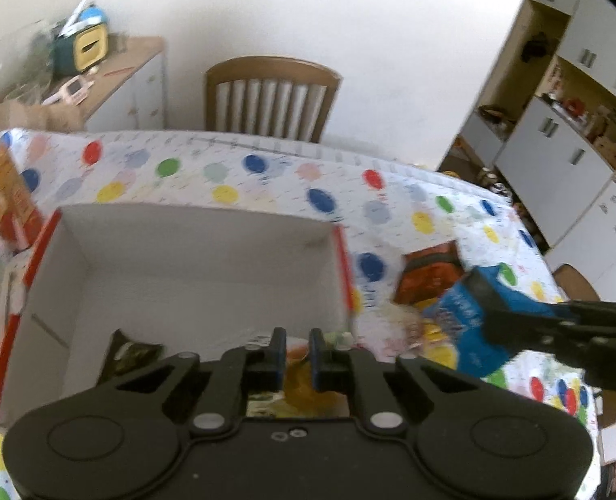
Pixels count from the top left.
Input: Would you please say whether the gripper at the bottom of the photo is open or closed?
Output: It looks nearly closed, with only a small gap between its fingers.
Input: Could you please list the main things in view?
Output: In view are an open white box with red edges, a dark packet inside it, a blue packet, a reddish-brown packet, a table with a colorful dotted tablecloth, a wooden chair, white cabinets and black gripper parts.
Input: I'd like the distance from the camera to the balloon-print tablecloth at [265, 179]. Answer in inches. No need to be exact.
Output: 18
Input: Would you say the spot at pixel [247, 125] lies more than 50 inches from where the camera is? (yes/no)
Output: No
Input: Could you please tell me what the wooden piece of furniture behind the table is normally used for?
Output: Sitting on
